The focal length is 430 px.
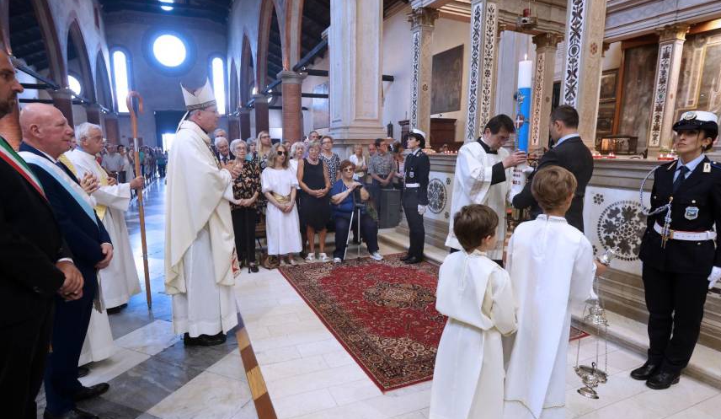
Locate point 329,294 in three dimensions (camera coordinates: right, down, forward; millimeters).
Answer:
(-305, 845, 4186)

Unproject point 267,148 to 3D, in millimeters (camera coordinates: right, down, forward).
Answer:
(-1328, -860, 6091)

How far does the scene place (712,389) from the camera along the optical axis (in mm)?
2566

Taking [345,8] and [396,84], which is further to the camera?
[396,84]

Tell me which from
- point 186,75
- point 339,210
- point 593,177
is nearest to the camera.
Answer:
point 593,177

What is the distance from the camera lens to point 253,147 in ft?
23.1

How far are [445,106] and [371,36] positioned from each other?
280 inches

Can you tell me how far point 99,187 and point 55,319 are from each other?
142 centimetres

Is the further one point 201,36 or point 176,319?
point 201,36

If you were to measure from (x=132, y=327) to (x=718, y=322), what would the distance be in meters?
4.39

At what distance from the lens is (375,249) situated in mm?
5600

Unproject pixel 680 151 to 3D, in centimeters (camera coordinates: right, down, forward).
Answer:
(181, -33, 243)

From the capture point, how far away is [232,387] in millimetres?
2608

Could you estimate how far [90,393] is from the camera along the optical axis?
2451 millimetres

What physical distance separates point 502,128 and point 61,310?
10.4ft

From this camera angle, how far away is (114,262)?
3609mm

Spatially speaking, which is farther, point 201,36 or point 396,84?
point 201,36

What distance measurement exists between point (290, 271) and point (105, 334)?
233cm

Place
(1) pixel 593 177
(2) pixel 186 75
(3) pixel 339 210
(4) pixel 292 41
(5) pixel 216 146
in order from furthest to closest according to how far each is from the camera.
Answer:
(2) pixel 186 75, (4) pixel 292 41, (5) pixel 216 146, (3) pixel 339 210, (1) pixel 593 177

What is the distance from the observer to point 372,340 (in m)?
3.21

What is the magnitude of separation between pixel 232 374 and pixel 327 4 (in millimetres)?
15895

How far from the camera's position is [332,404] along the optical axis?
241 cm

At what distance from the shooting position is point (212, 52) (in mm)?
27088
